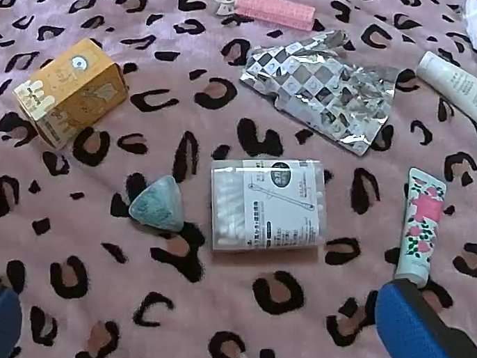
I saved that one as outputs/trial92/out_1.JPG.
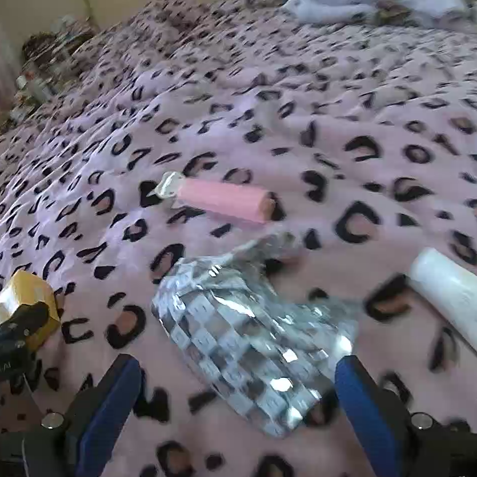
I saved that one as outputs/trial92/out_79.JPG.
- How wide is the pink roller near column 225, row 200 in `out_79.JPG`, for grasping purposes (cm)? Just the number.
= 2.7
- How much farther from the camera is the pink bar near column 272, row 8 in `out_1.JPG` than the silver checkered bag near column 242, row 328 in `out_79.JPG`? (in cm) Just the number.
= 25.6
